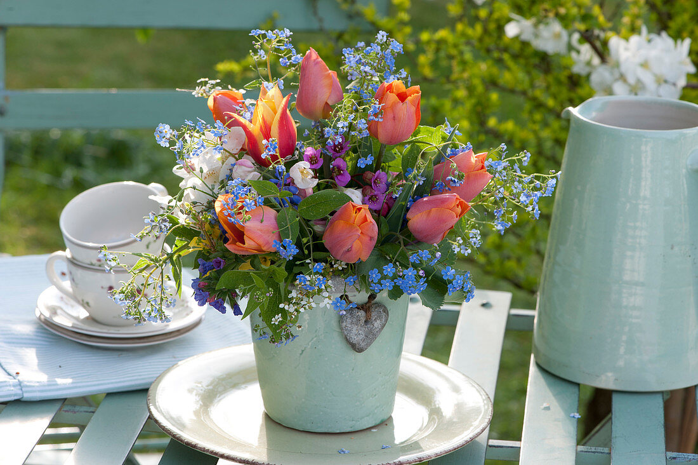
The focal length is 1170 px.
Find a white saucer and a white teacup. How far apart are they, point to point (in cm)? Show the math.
White saucer: at (115, 341), depth ≈ 109.8 cm
White teacup: at (110, 222), depth ≈ 118.4 cm
Offset across the image ≈ 11.5 cm
Depth offset = 118.4 - 109.8 = 8.6 cm
Total distance = √(offset across the image² + depth offset²) = √(11.5² + 8.6²) = 14.4 cm
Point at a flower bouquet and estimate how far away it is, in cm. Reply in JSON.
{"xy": [323, 222], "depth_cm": 89.1}
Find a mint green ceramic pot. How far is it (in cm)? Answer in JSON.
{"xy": [332, 371], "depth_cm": 94.9}
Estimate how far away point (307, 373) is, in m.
0.950
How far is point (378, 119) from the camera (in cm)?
88.4
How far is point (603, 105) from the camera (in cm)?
109.8
